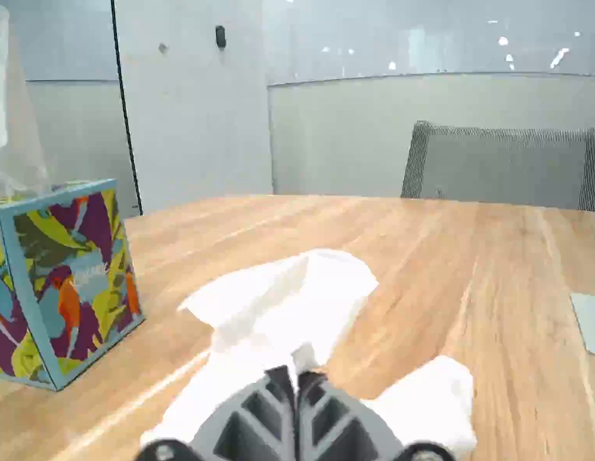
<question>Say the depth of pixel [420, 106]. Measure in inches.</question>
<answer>97.9 in</answer>
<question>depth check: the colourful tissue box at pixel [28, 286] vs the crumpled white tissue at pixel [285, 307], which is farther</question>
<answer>the colourful tissue box</answer>
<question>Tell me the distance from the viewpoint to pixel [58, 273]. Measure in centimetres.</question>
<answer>24.2 cm</answer>
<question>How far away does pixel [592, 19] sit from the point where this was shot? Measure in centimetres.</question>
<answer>187.9 cm</answer>
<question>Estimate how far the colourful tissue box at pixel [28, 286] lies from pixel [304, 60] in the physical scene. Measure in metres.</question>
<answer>2.893 m</answer>
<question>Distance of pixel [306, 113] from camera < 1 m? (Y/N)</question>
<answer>N</answer>
